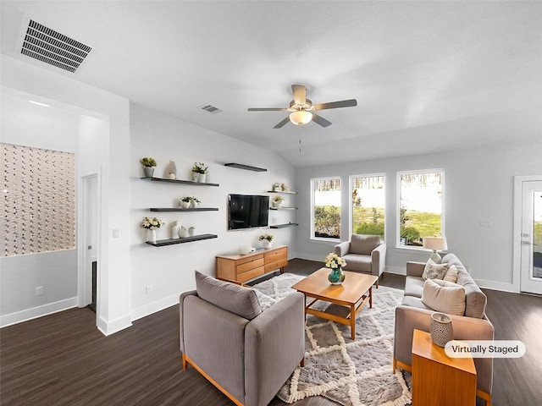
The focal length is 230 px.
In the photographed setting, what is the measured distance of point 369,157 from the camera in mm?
5516

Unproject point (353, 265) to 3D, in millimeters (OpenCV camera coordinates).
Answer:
(1623, 1223, 4566)

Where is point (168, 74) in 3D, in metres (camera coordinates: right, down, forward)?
(-1.08, -1.34, 2.43)

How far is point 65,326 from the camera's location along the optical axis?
294 cm

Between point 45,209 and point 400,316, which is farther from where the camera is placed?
point 45,209

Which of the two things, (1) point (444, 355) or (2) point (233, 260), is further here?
(2) point (233, 260)

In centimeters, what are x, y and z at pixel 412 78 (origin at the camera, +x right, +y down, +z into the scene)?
(148, -131, 244)

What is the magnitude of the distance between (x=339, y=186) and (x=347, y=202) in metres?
0.49

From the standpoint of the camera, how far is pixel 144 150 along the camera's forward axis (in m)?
3.31

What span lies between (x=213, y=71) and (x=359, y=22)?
4.57ft

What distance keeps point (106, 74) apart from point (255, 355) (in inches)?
117

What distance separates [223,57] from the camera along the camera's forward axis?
2113mm

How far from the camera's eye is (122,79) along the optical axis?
2.52 m

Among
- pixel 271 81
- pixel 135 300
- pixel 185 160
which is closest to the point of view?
pixel 271 81

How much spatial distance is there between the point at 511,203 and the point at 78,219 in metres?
7.26

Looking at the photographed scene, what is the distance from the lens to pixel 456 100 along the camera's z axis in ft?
9.64

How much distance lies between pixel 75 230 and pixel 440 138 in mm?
6392

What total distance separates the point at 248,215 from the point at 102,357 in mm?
3224

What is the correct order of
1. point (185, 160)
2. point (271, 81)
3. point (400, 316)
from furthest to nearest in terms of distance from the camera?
point (185, 160)
point (271, 81)
point (400, 316)

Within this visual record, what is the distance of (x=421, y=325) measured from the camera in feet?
6.59

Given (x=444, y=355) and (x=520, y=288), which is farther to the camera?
(x=520, y=288)

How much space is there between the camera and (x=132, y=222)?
3154mm

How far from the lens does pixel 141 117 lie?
3.25 meters
